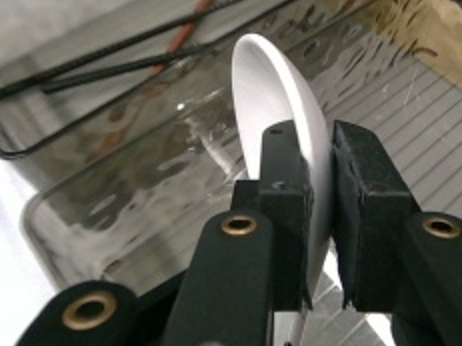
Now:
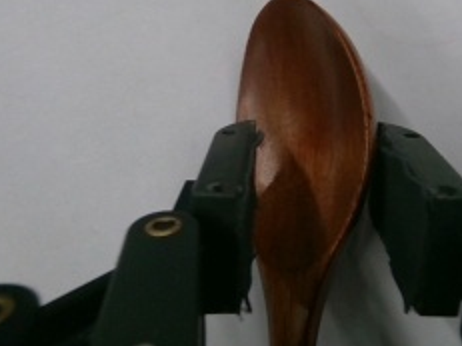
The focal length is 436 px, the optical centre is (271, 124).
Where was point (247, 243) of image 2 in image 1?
on the gripper
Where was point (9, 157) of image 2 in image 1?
out of view
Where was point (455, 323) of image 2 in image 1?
on the gripper
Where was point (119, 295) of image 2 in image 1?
on the gripper
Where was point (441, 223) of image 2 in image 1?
on the gripper
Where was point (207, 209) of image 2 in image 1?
on the gripper
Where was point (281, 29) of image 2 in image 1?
moved
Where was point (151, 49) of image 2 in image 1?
out of view
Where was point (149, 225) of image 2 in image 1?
on the gripper
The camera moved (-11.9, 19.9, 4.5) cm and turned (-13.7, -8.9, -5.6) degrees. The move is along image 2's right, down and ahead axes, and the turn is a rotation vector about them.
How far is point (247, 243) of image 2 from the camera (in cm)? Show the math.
Same point in image 1: it moves with the camera, so can't triangulate
Depth ≈ 7.2 cm
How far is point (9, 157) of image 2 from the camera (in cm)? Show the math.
Same point in image 1: out of view, so can't triangulate
Depth ≈ 12.5 cm
